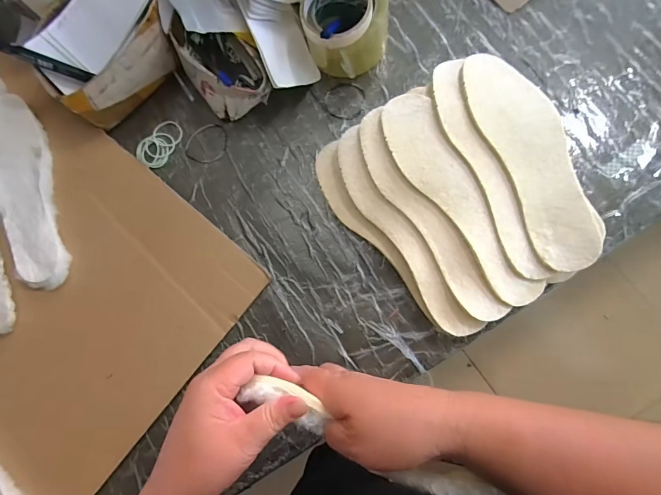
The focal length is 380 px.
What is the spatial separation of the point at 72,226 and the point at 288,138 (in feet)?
1.080

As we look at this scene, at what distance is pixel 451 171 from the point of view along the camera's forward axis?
448 mm

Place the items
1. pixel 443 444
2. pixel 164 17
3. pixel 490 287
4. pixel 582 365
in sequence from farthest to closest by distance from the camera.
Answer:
pixel 582 365 > pixel 164 17 > pixel 490 287 > pixel 443 444

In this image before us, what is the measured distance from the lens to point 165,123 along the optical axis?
551 mm

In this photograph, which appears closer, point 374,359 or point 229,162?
point 374,359

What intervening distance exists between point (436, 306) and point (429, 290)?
0.020m

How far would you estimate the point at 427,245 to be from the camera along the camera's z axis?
0.442 metres

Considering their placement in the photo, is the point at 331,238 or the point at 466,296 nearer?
the point at 466,296

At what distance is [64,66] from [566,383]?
131.5cm

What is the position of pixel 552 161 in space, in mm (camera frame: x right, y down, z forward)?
(247, -95, 446)

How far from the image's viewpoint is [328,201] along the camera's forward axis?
1.615 ft

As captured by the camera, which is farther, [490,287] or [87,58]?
[87,58]

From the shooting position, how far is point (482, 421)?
23.9 cm

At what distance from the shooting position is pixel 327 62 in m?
0.518

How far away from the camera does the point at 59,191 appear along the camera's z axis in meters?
0.530

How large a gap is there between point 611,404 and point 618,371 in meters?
0.098

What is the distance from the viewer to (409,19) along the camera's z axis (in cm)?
52.6

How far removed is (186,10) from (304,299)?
0.370 meters

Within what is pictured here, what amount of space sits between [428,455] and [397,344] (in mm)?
213

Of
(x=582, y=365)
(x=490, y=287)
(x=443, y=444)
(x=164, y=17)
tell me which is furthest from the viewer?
(x=582, y=365)

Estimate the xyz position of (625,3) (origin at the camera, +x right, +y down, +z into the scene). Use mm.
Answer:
(352, -291, 492)

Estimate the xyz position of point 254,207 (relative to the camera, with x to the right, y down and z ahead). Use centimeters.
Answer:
(-10.4, -5.3, 51.3)

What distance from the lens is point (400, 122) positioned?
465mm
